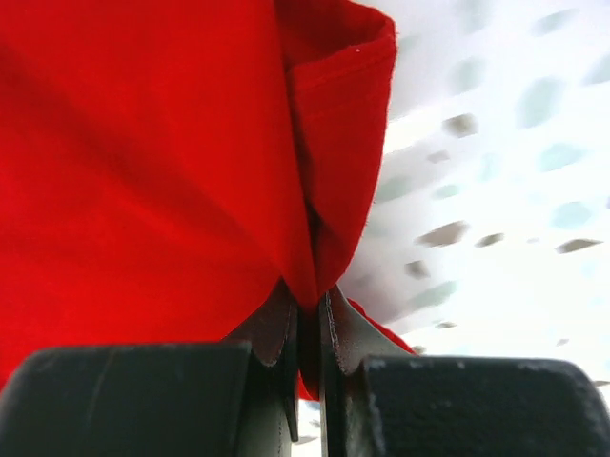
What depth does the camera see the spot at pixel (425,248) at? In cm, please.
17.8 cm from the camera.
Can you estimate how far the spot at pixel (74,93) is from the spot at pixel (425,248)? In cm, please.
I get 15.7 cm.
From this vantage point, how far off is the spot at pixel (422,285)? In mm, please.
190 mm.
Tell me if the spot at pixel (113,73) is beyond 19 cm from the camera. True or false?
False.
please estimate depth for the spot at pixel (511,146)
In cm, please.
Approximately 15.2 cm.
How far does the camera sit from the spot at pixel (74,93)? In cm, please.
13.3 cm or so.
